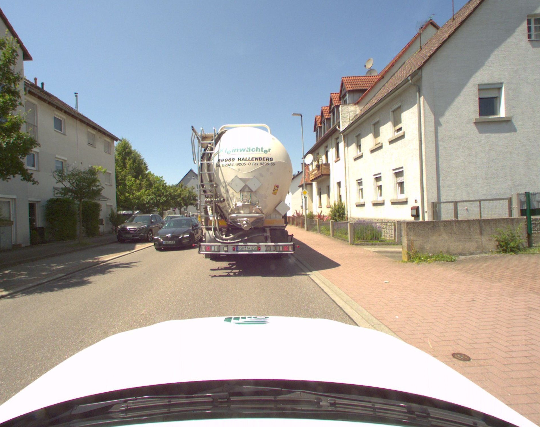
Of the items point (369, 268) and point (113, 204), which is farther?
point (113, 204)

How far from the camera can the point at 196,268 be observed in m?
6.47

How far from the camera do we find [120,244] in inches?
573

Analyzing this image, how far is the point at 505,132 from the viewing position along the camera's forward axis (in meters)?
11.8

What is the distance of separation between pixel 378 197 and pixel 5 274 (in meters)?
16.4

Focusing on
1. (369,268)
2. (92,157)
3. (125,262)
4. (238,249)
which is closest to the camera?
(238,249)

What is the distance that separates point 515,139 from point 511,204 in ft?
17.4

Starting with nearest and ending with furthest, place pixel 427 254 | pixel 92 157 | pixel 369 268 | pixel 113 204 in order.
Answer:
pixel 369 268 < pixel 427 254 < pixel 92 157 < pixel 113 204

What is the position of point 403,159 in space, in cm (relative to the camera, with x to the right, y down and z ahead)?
(594, -243, 1312)

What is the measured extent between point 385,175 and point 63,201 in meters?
17.8

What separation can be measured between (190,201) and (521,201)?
30.3 metres

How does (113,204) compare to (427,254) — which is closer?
(427,254)

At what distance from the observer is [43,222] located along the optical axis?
14.7 meters

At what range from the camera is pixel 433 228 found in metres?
7.82

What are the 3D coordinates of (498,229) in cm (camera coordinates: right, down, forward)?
(590, 40, 787)

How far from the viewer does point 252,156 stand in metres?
6.65

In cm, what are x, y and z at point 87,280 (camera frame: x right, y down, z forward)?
(-467, 167, 655)

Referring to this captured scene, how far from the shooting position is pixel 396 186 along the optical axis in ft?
46.3

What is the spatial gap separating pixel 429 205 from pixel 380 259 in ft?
15.8

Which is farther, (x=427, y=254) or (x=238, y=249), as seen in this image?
(x=427, y=254)

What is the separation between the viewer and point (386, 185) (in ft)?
48.5

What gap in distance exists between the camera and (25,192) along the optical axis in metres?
12.7

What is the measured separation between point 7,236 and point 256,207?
12017 millimetres
